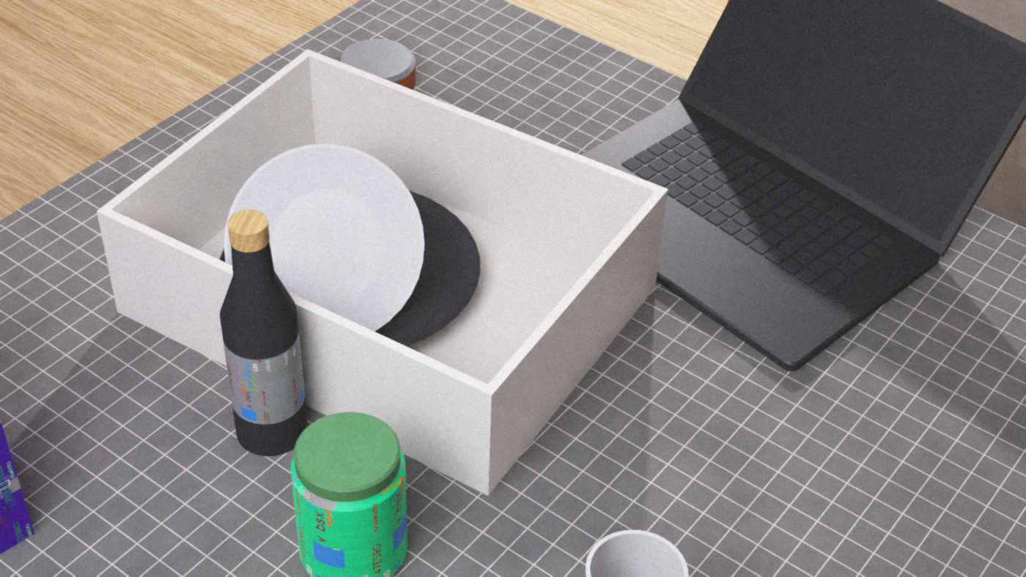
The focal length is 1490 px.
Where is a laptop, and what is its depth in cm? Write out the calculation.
Pixel: (822, 160)
Edge pixels: (677, 294), (952, 7)
Size in the image = √((952 − 677)² + (294 − 7)²) = 397 px
Physical size ≈ 39.5 cm
Distance = focal length × physical size ÷ size in the image = 1490 × 39.5 ÷ 397 = 148.2 cm
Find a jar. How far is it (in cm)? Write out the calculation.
Pixel: (349, 497)
Edge pixels: (293, 496), (405, 493)
Size in the image = √((405 − 293)² + (496 − 493)²) = 112 px
Physical size ≈ 8.2 cm
Distance = focal length × physical size ÷ size in the image = 1490 × 8.2 ÷ 112 = 109.1 cm
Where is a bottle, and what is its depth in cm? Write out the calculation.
Pixel: (261, 343)
Edge pixels: (223, 336), (297, 328)
Size in the image = √((297 − 223)² + (336 − 328)²) = 74 px
Physical size ≈ 5.8 cm
Distance = focal length × physical size ÷ size in the image = 1490 × 5.8 ÷ 74 = 116.8 cm
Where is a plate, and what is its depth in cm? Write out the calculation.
Pixel: (338, 230)
Edge pixels: (244, 184), (421, 266)
Size in the image = √((421 − 244)² + (266 − 184)²) = 195 px
Physical size ≈ 17.3 cm
Distance = focal length × physical size ÷ size in the image = 1490 × 17.3 ÷ 195 = 132.2 cm
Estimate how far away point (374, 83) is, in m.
1.44
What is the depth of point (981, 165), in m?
1.42
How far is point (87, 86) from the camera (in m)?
2.68
